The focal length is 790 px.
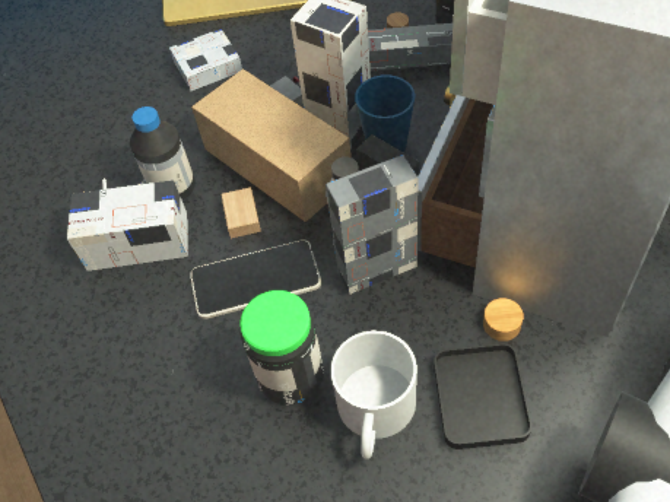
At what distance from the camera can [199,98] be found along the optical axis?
1.168m

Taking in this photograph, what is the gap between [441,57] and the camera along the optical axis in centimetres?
115.8

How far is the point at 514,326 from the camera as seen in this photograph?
2.926ft

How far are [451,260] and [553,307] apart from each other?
144mm

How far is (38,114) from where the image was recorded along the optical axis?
1173 millimetres

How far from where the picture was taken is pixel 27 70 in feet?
4.027

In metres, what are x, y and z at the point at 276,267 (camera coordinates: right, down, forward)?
(-0.072, 0.020, 0.981)

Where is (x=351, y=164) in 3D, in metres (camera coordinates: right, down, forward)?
(0.018, -0.098, 0.888)

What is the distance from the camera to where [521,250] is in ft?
2.735

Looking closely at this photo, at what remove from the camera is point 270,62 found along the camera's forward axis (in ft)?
3.938

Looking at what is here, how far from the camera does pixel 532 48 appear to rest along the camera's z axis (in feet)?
2.014

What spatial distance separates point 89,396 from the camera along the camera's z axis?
91.5 cm

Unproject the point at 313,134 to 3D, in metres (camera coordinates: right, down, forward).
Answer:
(-0.027, -0.147, 0.997)
